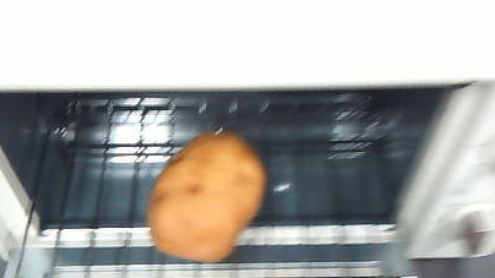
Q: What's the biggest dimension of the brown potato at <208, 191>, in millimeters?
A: roughly 84 millimeters
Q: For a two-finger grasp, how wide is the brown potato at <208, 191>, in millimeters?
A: roughly 59 millimeters
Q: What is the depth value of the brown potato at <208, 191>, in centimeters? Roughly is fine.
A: roughly 31 centimeters
